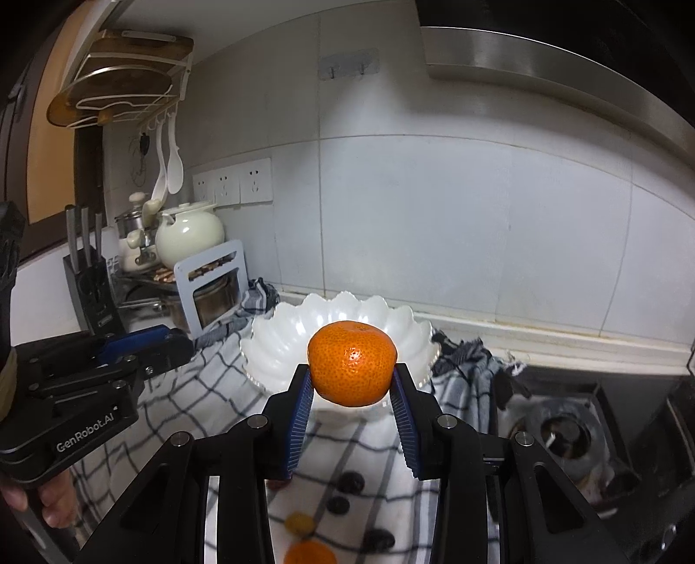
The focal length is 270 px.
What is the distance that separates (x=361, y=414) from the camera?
0.32 m

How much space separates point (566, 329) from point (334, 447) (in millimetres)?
461

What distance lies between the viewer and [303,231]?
503 mm

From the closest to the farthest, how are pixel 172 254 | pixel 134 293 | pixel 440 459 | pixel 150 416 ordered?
pixel 440 459 → pixel 150 416 → pixel 172 254 → pixel 134 293

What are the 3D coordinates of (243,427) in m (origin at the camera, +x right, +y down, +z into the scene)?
(-0.033, 0.039, 0.070)

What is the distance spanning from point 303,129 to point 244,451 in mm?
503

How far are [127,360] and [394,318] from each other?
40.7 cm

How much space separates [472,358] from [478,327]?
3.67 inches

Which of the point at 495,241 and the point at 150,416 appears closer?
the point at 150,416

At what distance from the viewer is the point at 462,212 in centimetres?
38.9

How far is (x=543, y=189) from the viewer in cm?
32.0

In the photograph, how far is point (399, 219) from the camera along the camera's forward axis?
0.43 metres

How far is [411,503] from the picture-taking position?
8.07 inches

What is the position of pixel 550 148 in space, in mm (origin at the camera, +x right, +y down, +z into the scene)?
(314, -238, 286)

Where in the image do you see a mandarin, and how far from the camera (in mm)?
(352,362), 105 mm

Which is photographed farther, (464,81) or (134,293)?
(134,293)

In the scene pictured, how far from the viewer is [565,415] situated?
22.2 cm

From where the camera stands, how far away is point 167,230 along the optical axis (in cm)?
41.8
